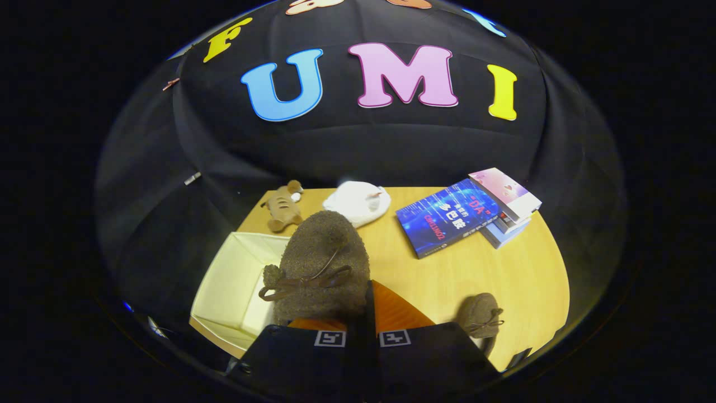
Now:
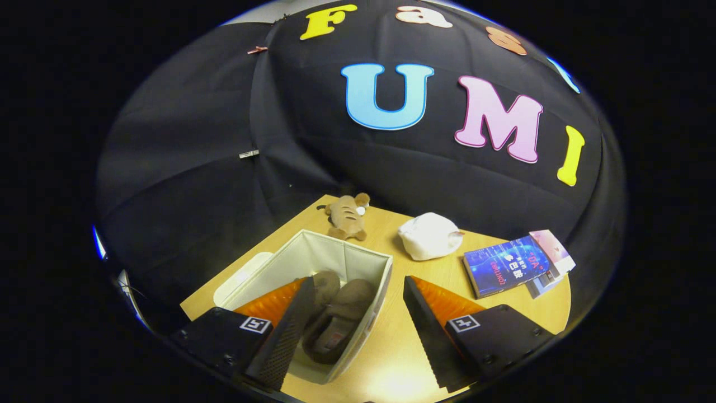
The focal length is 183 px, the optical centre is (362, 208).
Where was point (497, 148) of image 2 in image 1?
[406, 101]
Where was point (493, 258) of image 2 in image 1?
[426, 211]
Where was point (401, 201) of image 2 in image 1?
[333, 177]
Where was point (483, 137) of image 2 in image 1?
[388, 95]
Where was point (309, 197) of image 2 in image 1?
[257, 198]
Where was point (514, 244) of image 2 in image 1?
[451, 191]
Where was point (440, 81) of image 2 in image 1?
[331, 58]
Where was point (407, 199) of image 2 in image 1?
[337, 173]
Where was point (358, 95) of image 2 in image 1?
[260, 96]
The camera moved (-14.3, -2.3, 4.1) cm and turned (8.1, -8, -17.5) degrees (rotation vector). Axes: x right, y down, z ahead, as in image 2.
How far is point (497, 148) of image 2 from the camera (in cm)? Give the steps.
In image 1: (406, 101)
Lens distortion: too large to triangulate
Depth by eye ≈ 47.9 cm
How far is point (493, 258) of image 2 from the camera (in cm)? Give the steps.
In image 1: (426, 211)
Lens distortion: too large to triangulate
Depth by eye ≈ 40.4 cm
